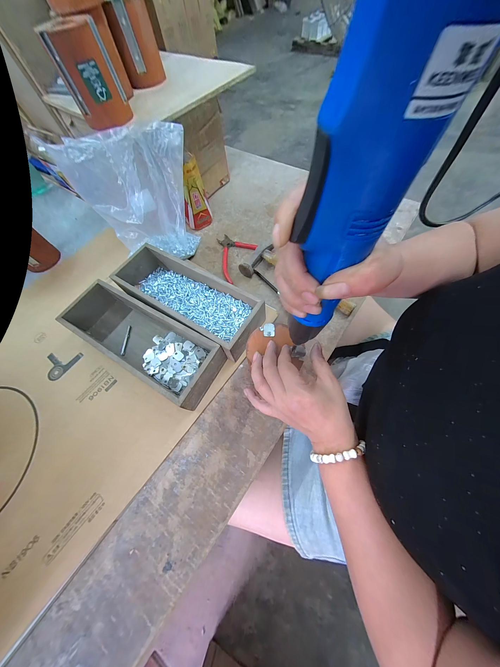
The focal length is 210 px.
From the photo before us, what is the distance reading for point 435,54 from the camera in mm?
59

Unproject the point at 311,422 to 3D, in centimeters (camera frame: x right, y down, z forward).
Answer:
(6.5, 9.4, 22.2)

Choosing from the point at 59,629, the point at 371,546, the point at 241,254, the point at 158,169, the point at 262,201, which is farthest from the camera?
the point at 262,201

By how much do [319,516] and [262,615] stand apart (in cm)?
73.8

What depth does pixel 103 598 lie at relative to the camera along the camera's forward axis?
262mm

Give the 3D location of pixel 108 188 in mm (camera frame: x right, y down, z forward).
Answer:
(-241, -246, 359)

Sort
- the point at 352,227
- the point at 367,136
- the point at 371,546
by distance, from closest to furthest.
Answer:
the point at 367,136
the point at 352,227
the point at 371,546

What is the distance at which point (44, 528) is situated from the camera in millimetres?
285

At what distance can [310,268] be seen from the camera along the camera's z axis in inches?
5.42

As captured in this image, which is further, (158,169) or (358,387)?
(158,169)

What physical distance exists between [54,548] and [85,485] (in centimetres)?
7.0

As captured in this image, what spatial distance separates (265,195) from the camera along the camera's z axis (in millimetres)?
568

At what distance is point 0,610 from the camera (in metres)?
0.255

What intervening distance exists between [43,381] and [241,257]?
17.74 inches

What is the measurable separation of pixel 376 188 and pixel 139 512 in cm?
42.9

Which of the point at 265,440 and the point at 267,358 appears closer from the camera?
the point at 267,358

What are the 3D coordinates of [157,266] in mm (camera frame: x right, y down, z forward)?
(-203, -146, 463)

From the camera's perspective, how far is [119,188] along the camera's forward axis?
0.365 meters

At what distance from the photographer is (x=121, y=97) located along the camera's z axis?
35.1 cm

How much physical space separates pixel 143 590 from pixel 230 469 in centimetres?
16.3

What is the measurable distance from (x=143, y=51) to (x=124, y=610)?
87.6 cm

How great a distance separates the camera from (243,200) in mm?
569

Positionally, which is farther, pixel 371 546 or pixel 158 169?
pixel 158 169
